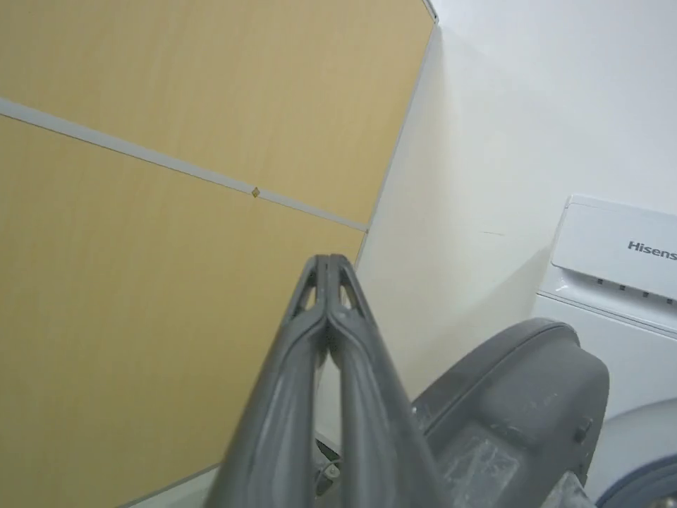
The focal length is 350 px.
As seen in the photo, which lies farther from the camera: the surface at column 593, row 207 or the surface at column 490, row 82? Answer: The surface at column 490, row 82
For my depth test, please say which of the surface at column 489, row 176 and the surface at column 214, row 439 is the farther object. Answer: The surface at column 489, row 176
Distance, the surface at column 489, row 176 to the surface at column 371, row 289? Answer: 501 millimeters
